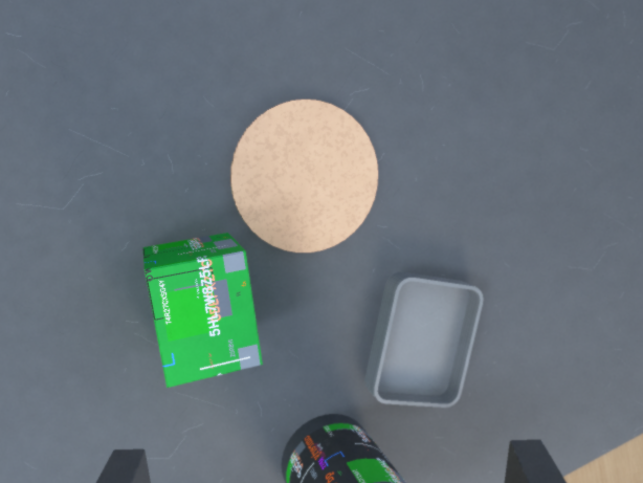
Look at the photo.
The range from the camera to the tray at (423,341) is 42.2 centimetres.
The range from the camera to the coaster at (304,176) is 37.1 centimetres.
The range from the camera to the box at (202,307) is 30.5 centimetres.
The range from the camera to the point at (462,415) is 44.8 centimetres.
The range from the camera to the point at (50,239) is 33.5 centimetres.
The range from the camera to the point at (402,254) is 40.7 centimetres.
